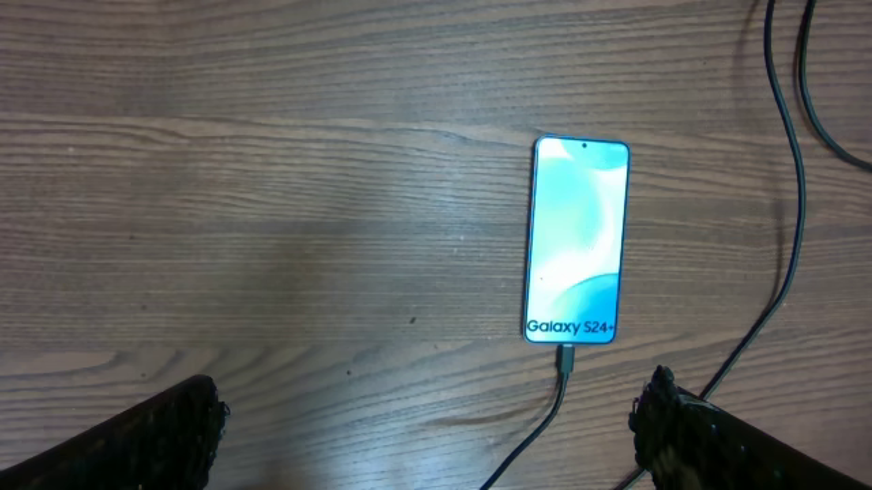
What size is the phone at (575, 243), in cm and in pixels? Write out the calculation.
Real size ≈ 15.6 cm
Edges: (568, 343), (583, 139)
Size in the image = √((583 − 568)² + (343 − 139)²) = 205 px
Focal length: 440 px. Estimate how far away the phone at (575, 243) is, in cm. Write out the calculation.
Depth = focal length × real size ÷ size in the image = 440 × 15.6 ÷ 205 = 33.5 cm
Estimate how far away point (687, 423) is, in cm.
8.2
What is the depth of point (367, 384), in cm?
33.3
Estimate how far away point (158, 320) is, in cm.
31.0
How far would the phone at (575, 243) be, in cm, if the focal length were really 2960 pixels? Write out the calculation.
Depth = focal length × real size ÷ size in the image = 2960 × 15.6 ÷ 205 = 225.2 cm
